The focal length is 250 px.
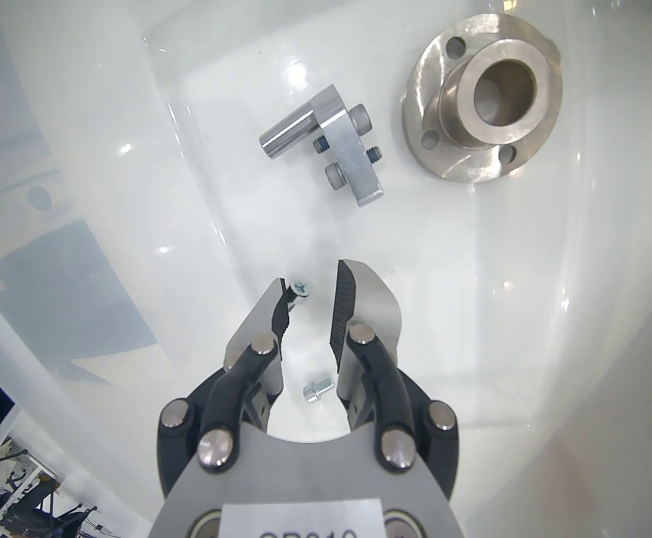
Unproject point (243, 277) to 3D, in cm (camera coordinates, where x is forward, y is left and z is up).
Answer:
(15.1, 4.5, -0.6)

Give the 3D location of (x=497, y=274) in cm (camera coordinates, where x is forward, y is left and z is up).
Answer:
(12.4, -9.6, -0.3)

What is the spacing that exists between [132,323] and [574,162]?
0.281m

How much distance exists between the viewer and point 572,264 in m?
0.113

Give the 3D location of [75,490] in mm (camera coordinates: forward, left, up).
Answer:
(1859, 2040, -1875)

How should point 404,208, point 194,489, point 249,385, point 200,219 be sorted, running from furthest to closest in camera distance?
1. point 200,219
2. point 404,208
3. point 249,385
4. point 194,489

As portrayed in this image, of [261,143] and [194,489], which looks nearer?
[194,489]

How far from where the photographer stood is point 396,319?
9.5 cm

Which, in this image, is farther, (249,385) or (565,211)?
(565,211)

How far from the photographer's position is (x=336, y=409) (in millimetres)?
191

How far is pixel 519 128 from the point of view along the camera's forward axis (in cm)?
7.5

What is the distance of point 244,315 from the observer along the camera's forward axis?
164 millimetres

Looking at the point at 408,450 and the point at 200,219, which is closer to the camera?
the point at 408,450

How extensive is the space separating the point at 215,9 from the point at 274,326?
0.448 ft

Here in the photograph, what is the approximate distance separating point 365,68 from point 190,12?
0.262ft

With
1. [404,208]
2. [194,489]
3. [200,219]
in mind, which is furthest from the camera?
[200,219]

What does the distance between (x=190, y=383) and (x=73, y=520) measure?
3.547m

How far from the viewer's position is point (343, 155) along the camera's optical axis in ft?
0.288

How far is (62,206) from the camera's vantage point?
149 mm

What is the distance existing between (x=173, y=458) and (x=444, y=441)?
0.225ft

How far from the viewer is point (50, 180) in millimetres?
141

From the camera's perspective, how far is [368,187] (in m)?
0.091
